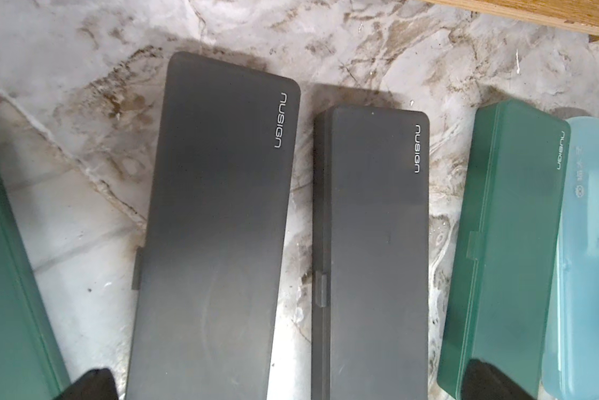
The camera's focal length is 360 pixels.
How far would my fingertips travel in a straight line to get to the green case at (501, 279) (inches)? Reply in plain English.
Answer: Measured at the fingertips, my distance to the green case at (501, 279) is 8.2 inches.
does the tool need to go right to center on the black case at (369, 315)
Answer: Yes.
Is the gripper going to be short of the black case at (369, 315) even after moving 2 inches in the direction it points?
Answer: Yes.
